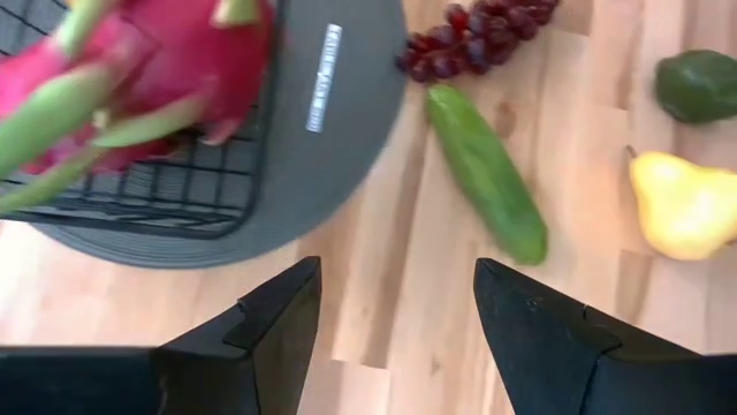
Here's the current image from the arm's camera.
[request] how much do we shift the wrist sideways to center the fingers on the cucumber near (484, 173)
Answer in inches.
[reply] right: 2.9 inches
[request] What is the projected distance from the fingertips to the cucumber near (484, 173) along the approach direction, in inches?
[reply] roughly 7.0 inches
[request] how much to nudge the hand left or right for the dragon fruit near (151, 69)
Answer in inches.
[reply] left: 4.5 inches
